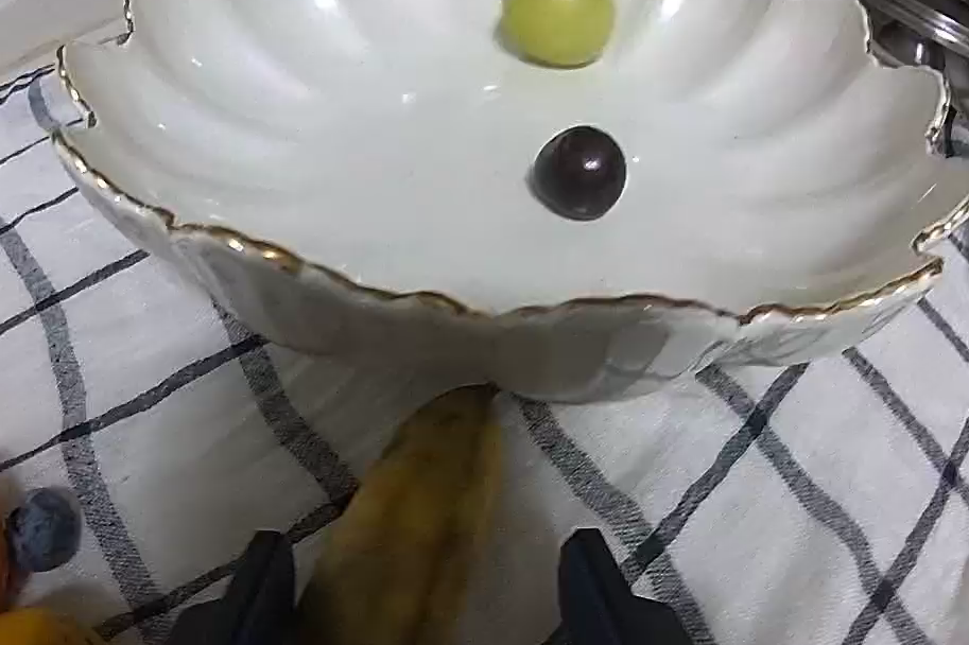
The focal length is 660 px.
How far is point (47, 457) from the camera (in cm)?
15.8
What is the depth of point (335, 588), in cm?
11.6
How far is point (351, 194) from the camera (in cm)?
21.2
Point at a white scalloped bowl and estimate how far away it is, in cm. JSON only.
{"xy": [311, 176], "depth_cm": 21.7}
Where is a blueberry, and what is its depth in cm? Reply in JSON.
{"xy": [42, 528], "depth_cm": 13.4}
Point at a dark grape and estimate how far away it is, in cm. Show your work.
Pixel: (578, 173)
Edge pixels: (546, 145), (615, 203)
Size in the image = √((615 - 546)² + (203 - 145)²) = 90 px
Real size ≈ 2.7 cm
Depth = focal length · real size / size in the image = 660 · 2.7 / 90 = 19.8 cm
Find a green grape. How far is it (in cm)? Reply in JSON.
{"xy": [557, 12], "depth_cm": 23.5}
